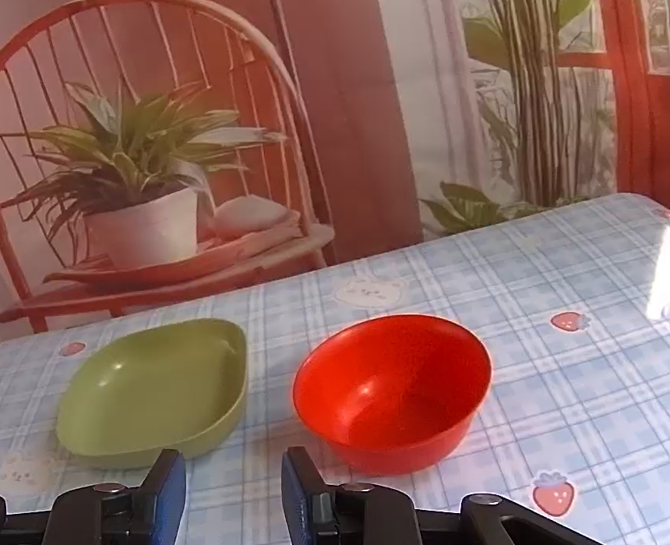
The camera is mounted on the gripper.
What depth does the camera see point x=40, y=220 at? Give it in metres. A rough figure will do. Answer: Depth: 0.67 metres.
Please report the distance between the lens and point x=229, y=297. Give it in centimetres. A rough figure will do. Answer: Approximately 57 centimetres.
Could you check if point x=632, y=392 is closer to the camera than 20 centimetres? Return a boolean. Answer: false
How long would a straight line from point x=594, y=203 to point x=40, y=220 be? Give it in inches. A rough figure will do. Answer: I get 26 inches.
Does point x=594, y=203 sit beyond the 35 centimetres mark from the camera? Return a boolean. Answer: true
